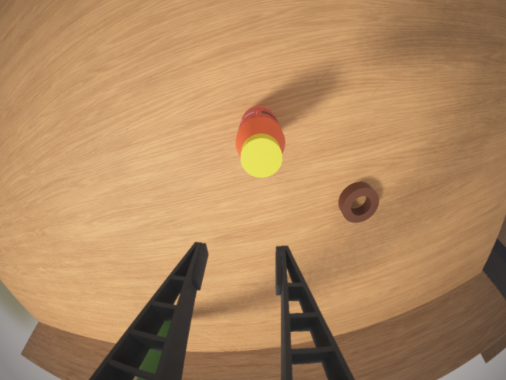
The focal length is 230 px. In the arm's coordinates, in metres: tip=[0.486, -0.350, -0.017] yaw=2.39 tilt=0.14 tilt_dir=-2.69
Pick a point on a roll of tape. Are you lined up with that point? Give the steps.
Roll of tape: at (365, 208)
Where the gripper would land: (246, 171)
Gap right in the picture ≈ 0.169 m
Gap up in the picture ≈ -0.109 m
Picture right, in the arm's axes = (cos(yaw), sin(yaw)) = (cos(2.39), sin(2.39)) = (-0.731, 0.683)
Picture up, in the arm's axes = (-sin(yaw), cos(yaw)) = (-0.683, -0.731)
Move = gap right × picture right + gap up × picture up = 0.169 × (-0.731, 0.683) + (-0.109) × (-0.683, -0.731) = (-0.049, 0.195) m
Goal = tip + move = (0.486, -0.350) + (-0.049, 0.195) = (0.437, -0.155) m
Distance to move = √((-0.049)² + 0.195²) = 0.201 m
Lined up (within 0.02 m)? 0.201 ≥ 0.02, so no
